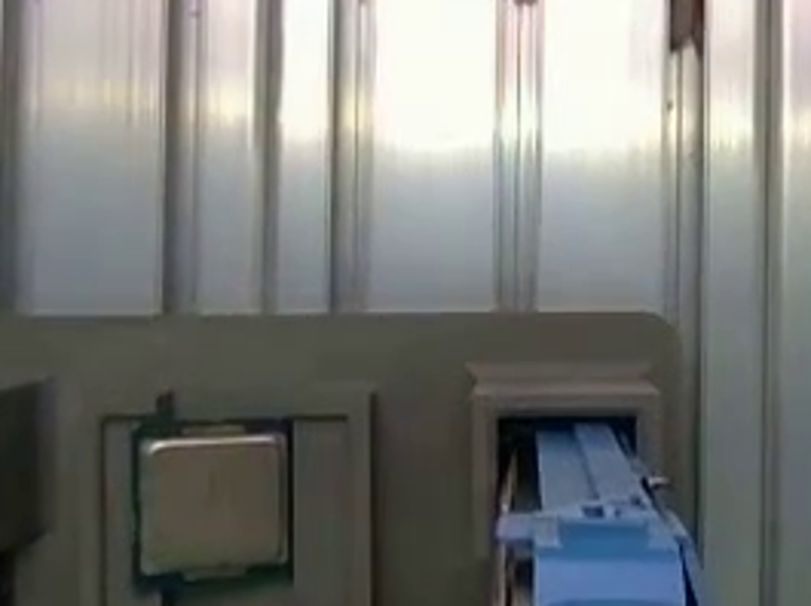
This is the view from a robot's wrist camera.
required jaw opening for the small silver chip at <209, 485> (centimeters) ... 3
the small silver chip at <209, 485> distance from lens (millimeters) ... 270
